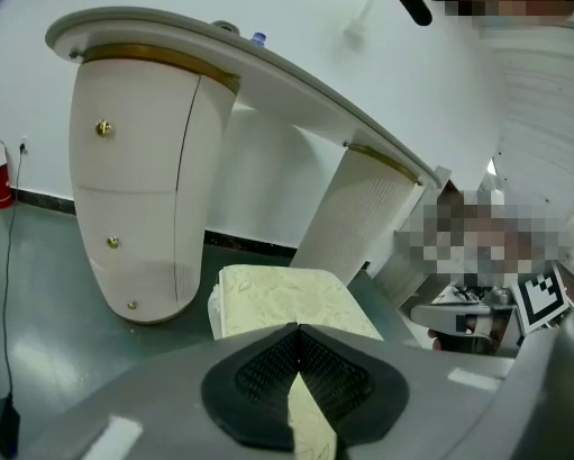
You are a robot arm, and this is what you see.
camera-to-point x=411, y=234 distance: 116 centimetres
sensor-to-point x=288, y=315 distance: 22 centimetres
point x=162, y=346 distance to camera: 42 centimetres
estimated depth of point x=179, y=291: 49 centimetres
